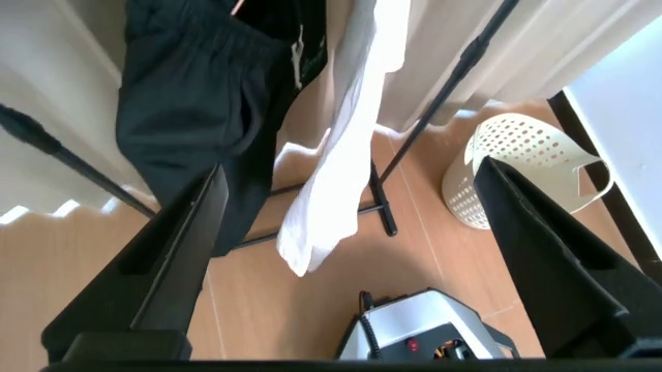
Need depth of pixel <107, 150> from the camera. Answer in inches. Round it. Leave out the unit.
36
Tell me: pixel <221, 71> or pixel <393, 254>, which is nearer the camera?
pixel <221, 71>
What is the Euclidean distance between pixel <221, 71> and pixel <467, 187>? Answer in inches. Round it. Leave out the unit.
40
I want to know how far pixel <653, 69> is from the camera. Answer in inches. Round it. Leave out the unit.
46
